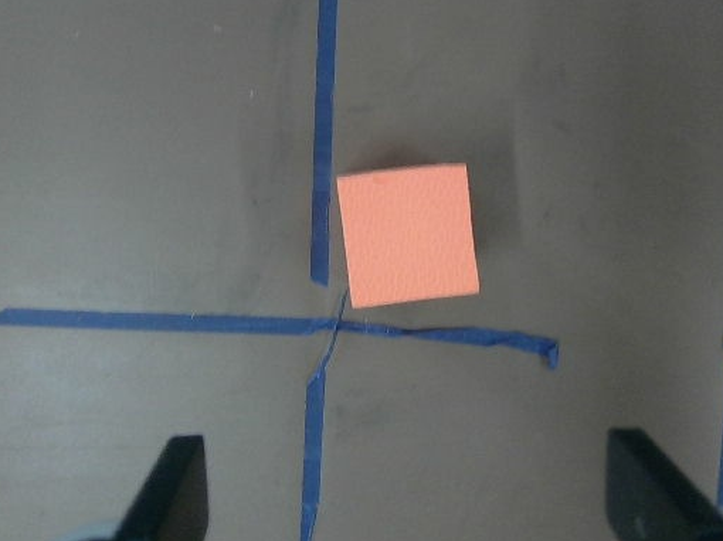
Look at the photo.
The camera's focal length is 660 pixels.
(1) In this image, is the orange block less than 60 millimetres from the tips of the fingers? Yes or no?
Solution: No
